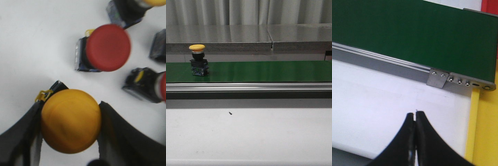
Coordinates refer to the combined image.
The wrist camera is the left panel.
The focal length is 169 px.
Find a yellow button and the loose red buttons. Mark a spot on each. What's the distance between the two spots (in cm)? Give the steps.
Yellow button: pixel (71, 120), depth ≈ 10.6 cm
Loose red buttons: pixel (108, 47), depth ≈ 14.0 cm
Difference across the image ≈ 5.9 cm
Depth difference = 14.0 − 10.6 = 3.4 cm
Total distance = √(difference across the image² + depth difference²) = √(5.9² + 3.4²) = 6.8 cm
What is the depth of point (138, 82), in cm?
18.5
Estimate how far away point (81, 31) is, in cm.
21.5
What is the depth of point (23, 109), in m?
0.20
